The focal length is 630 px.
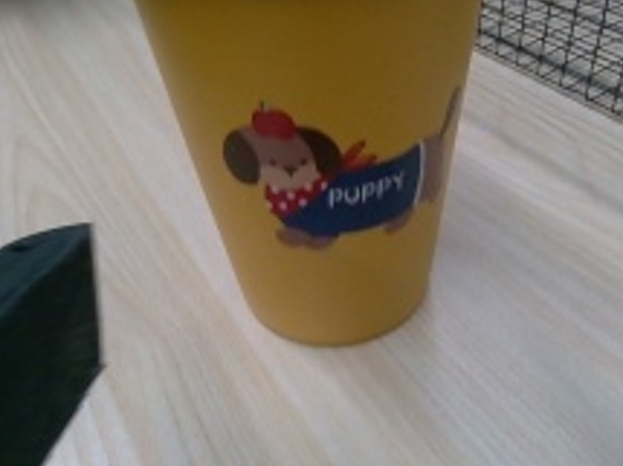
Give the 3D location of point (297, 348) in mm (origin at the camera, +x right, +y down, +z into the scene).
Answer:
(-4, 33, 181)

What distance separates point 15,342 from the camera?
0.068 metres

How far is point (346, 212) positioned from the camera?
0.141 m

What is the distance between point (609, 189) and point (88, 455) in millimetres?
187

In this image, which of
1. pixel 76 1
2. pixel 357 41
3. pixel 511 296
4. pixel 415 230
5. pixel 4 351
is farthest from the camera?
pixel 76 1

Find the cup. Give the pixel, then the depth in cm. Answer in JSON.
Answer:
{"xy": [314, 85], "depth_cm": 11.6}

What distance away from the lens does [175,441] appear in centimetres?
16.3

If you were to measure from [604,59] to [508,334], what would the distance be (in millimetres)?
172

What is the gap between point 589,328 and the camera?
0.178 metres

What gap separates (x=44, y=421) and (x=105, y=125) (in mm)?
226

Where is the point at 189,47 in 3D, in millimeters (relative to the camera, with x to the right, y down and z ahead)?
(-23, -35, 116)

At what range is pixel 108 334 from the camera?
7.50 inches

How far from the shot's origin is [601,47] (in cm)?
29.5

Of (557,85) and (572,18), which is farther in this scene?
(572,18)

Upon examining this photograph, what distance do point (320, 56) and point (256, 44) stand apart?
0.038ft

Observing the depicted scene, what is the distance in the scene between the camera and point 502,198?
22.2 cm

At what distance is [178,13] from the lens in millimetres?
111

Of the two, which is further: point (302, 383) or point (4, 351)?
point (302, 383)
